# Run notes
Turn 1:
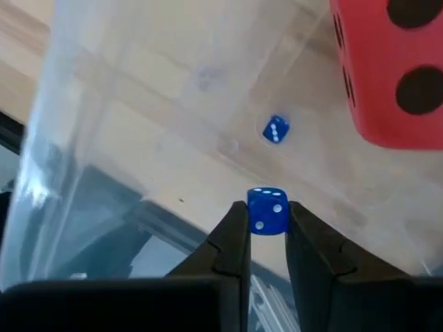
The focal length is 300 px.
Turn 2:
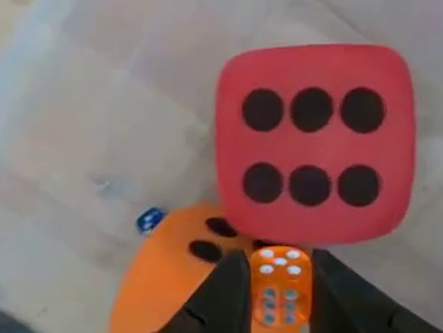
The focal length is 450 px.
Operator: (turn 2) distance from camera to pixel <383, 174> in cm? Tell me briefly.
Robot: Maybe 17.4cm.
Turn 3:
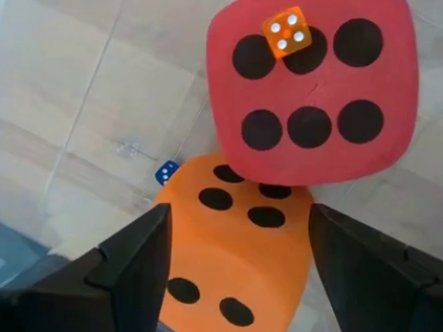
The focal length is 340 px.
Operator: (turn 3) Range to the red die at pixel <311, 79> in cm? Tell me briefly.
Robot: 13.1cm.
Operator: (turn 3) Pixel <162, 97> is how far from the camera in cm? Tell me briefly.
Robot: Roughly 23.1cm from the viewpoint.
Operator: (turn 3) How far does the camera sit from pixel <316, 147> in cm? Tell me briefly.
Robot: Roughly 13.9cm from the viewpoint.
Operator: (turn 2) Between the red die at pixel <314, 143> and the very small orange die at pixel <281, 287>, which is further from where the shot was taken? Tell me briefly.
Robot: The red die is farther.
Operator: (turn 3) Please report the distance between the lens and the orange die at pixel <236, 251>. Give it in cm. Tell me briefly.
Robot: Roughly 14.0cm from the viewpoint.
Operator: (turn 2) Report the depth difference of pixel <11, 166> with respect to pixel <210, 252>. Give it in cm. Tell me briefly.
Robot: Close to 10.0cm.
